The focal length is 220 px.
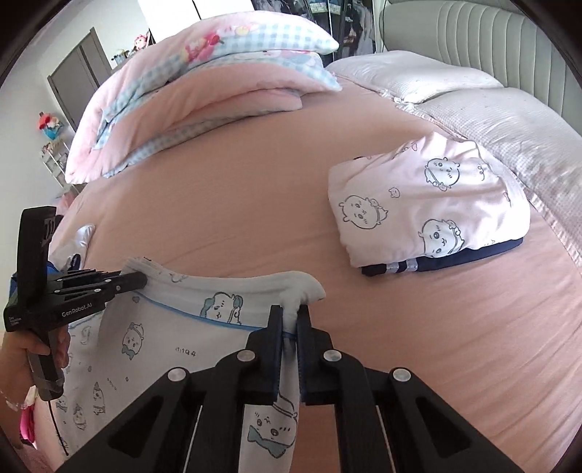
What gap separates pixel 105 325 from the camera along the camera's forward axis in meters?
0.148

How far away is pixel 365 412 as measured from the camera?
0.048 meters

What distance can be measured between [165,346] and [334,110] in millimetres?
372

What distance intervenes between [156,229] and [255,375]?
0.776ft

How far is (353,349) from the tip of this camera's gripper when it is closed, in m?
0.041

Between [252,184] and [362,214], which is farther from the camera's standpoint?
[252,184]

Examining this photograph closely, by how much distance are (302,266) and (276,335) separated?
2.98 inches

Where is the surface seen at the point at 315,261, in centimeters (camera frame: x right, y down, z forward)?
(1.7, 0.6, 15.9)

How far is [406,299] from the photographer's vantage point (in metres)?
0.126

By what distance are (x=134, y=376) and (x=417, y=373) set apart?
0.661 ft

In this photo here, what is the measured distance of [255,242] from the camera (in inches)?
7.18

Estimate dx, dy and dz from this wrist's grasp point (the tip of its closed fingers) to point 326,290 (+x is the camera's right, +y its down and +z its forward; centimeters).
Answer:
(2.2, -1.2, 1.5)

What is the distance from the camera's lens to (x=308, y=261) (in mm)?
161

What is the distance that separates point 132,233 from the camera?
24.8 centimetres

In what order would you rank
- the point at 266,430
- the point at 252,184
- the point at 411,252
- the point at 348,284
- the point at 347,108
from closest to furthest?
the point at 266,430, the point at 411,252, the point at 348,284, the point at 252,184, the point at 347,108

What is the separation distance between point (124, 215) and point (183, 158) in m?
0.140

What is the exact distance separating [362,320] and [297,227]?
0.091m

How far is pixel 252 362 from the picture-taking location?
0.071m

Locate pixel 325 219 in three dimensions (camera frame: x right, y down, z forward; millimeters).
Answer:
(27, -27, 178)

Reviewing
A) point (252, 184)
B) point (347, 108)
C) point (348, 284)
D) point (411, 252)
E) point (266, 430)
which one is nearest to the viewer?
point (266, 430)

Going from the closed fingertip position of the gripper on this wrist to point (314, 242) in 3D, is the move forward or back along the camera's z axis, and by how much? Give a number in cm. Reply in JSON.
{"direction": "forward", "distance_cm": 4.0}

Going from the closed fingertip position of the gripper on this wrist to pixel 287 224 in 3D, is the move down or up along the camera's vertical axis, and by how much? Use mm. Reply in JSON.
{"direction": "up", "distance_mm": 60}

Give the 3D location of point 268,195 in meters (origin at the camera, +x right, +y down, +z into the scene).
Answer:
(-0.023, -0.056, 0.213)

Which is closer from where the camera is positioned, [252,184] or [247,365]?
[247,365]

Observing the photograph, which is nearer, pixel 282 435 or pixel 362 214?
pixel 282 435

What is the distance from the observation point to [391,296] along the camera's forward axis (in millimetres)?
130

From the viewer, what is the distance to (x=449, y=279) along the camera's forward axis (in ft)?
0.405
